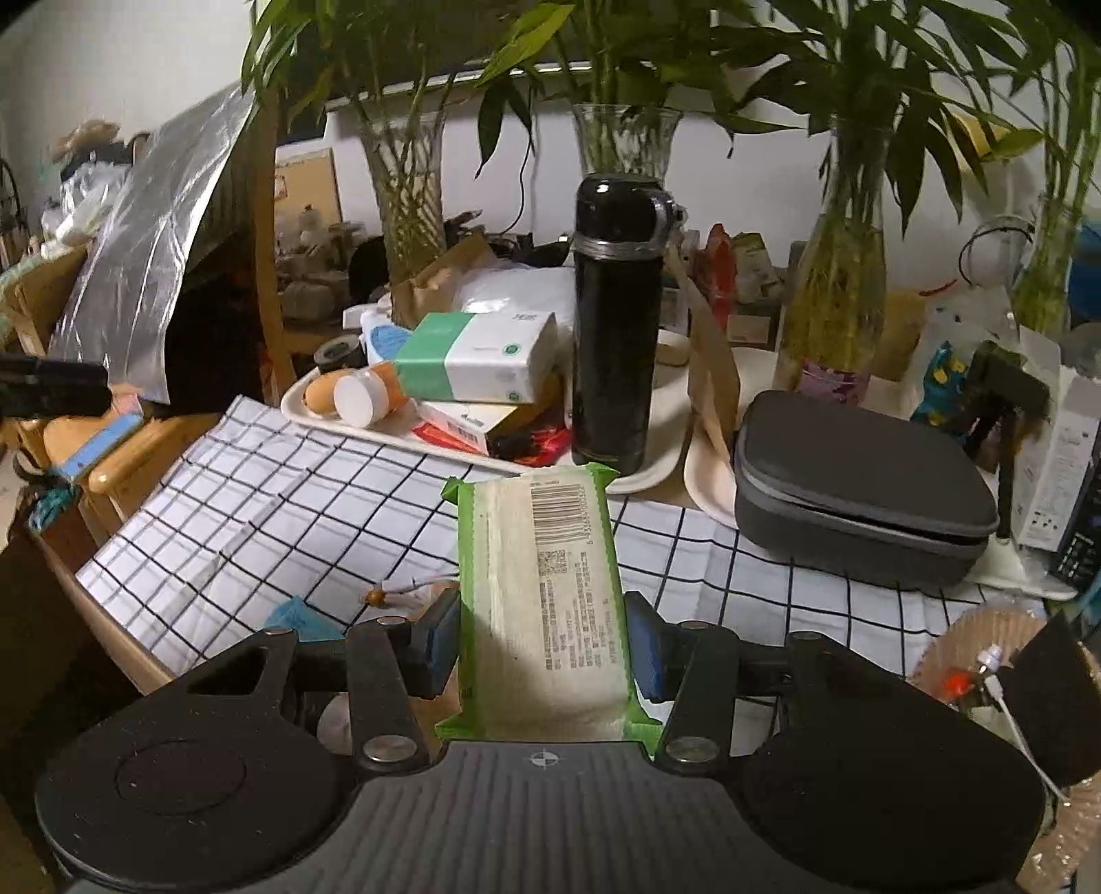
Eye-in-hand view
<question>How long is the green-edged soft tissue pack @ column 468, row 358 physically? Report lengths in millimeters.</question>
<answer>145 millimeters</answer>
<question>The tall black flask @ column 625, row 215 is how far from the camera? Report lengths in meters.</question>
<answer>0.295 meters</answer>
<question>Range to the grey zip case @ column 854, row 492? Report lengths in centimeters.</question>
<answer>29.5 centimeters</answer>
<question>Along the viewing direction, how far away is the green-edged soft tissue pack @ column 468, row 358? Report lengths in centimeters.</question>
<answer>43.0 centimeters</answer>
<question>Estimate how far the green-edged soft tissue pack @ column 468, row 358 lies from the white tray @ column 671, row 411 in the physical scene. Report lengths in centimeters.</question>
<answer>20.2 centimeters</answer>
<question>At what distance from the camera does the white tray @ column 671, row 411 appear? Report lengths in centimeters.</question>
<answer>49.1 centimeters</answer>
